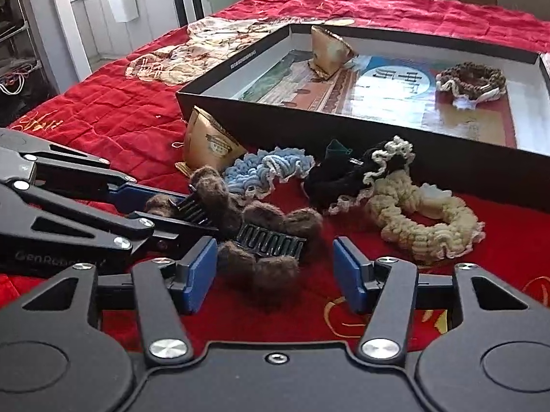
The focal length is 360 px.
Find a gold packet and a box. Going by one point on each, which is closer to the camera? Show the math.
Gold packet: at (330, 49), depth ≈ 37.0 cm
Box: at (508, 151), depth ≈ 18.5 cm
Depths: 18.5 < 37.0
Closer to the camera: box
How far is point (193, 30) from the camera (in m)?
0.634
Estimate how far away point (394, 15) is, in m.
0.576
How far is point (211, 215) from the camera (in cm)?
19.4
